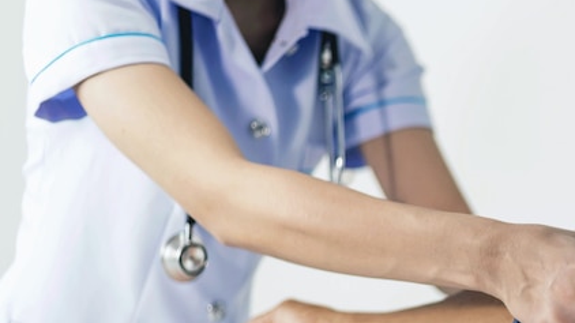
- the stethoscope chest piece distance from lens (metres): 1.66
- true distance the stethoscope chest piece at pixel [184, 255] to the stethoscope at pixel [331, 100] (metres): 0.27
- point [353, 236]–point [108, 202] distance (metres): 0.32
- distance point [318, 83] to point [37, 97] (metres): 0.33
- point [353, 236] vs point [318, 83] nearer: point [353, 236]
